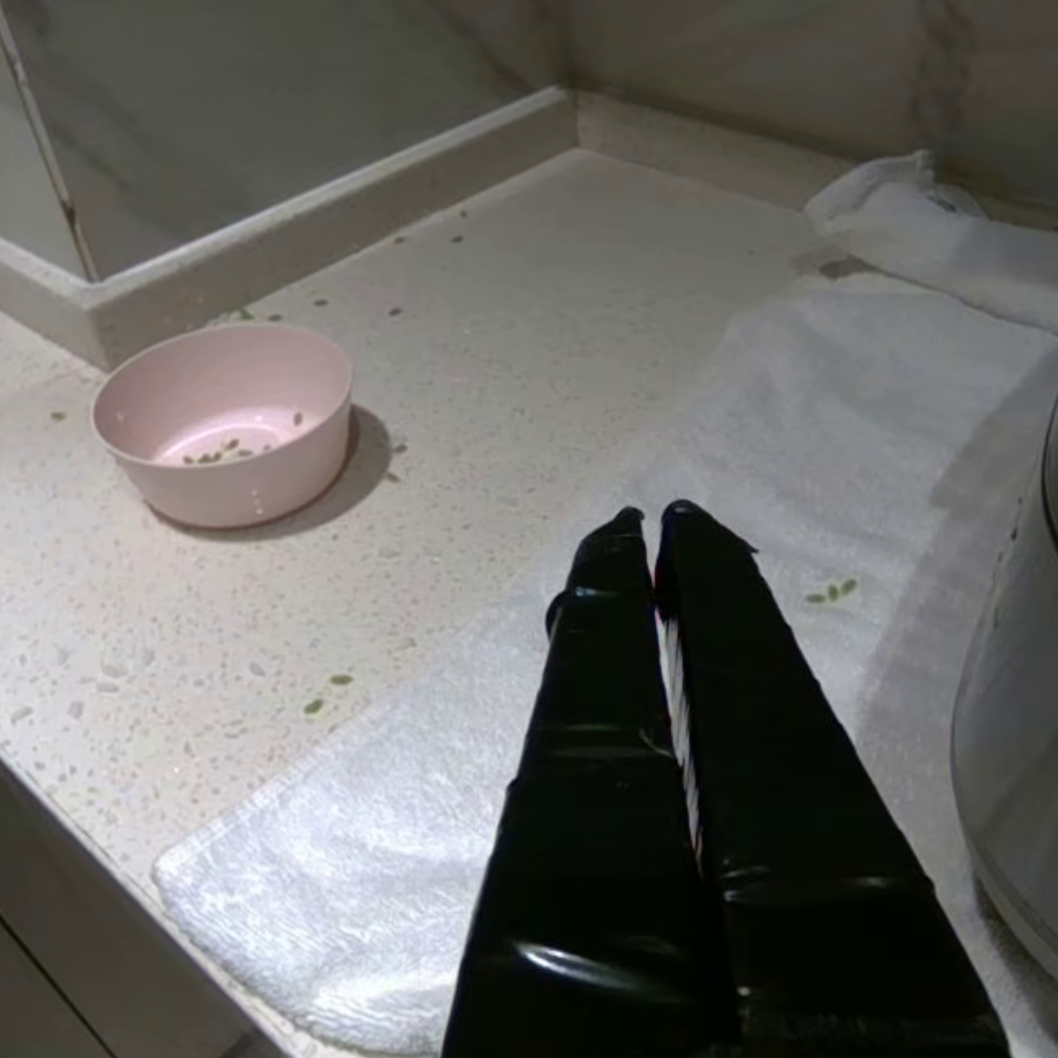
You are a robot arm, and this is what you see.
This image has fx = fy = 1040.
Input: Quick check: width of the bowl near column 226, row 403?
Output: 4.8 inches
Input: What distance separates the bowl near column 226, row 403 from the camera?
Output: 21.1 inches
